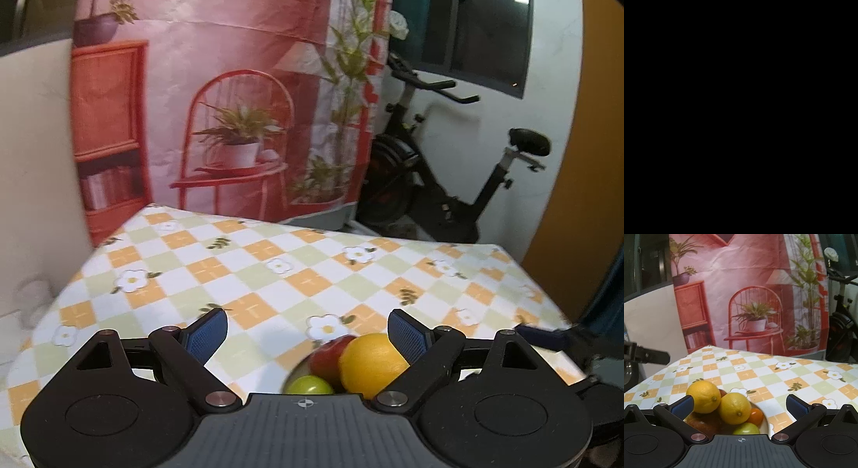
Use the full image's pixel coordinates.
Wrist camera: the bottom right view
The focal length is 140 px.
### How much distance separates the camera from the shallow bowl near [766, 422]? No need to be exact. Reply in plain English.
I'd say 23 cm.

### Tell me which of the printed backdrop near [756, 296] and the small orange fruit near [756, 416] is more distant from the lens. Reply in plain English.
The printed backdrop is the farther one.

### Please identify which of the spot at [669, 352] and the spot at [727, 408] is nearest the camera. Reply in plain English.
That would be the spot at [727, 408].

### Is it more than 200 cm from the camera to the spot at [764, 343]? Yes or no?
no

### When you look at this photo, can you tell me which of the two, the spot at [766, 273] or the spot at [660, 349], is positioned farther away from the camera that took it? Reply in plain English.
I'd go with the spot at [660, 349].

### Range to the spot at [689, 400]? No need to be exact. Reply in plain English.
The spot at [689, 400] sits about 12 cm away.

